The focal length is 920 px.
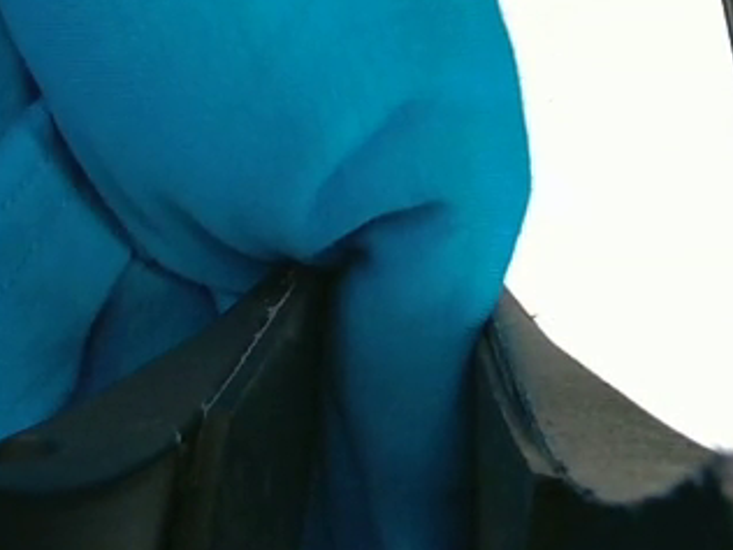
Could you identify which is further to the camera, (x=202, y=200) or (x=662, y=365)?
(x=662, y=365)

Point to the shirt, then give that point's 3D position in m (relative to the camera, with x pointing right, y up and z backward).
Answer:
[193,8], at (-0.021, 0.032, -0.109)

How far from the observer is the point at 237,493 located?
0.087 m

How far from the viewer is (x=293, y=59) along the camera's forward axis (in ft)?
0.364

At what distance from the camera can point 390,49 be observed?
114 millimetres

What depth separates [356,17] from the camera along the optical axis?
0.368ft

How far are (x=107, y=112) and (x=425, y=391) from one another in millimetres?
55

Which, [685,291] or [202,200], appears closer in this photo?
[202,200]

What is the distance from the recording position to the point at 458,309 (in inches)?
4.77

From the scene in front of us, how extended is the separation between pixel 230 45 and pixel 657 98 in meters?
0.143

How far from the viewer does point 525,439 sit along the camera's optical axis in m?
0.080

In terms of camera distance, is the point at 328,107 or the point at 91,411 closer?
the point at 91,411

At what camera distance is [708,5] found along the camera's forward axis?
8.98 inches

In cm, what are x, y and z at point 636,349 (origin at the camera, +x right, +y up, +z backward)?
(6.8, -1.8, -22.8)

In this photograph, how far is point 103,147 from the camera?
4.85 inches

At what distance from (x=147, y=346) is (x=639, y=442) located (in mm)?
82

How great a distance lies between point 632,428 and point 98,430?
47 millimetres

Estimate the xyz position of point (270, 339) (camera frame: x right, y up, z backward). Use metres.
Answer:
(-0.011, -0.007, -0.109)
